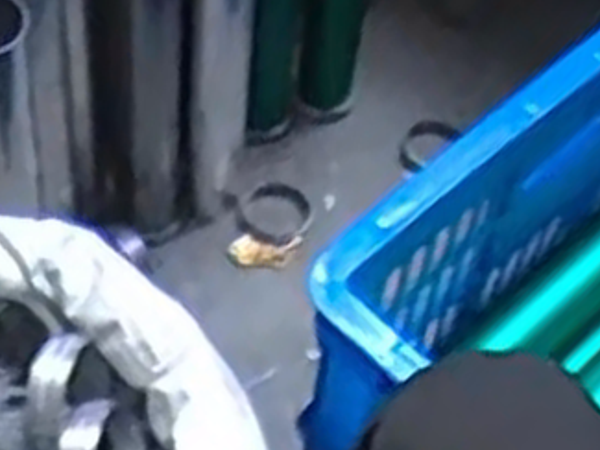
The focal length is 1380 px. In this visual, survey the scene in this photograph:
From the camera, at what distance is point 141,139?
1051mm

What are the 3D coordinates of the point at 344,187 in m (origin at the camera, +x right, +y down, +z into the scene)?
(0.037, -0.033, 1.182)

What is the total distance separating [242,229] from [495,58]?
12.36 inches

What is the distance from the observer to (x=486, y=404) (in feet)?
1.728

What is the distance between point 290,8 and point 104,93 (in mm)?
161

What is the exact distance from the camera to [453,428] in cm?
51.7

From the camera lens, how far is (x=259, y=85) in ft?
3.597

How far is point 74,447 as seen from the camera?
598 millimetres

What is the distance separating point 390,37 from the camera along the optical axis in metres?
1.214

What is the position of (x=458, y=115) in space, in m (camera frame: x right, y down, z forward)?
(0.144, -0.100, 1.267)

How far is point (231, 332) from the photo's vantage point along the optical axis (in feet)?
3.651

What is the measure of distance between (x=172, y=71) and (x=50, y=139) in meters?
0.105

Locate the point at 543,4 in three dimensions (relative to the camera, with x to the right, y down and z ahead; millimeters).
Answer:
(230, -209, 1318)

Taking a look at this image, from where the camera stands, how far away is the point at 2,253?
2.050ft

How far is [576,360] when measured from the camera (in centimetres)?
106.6
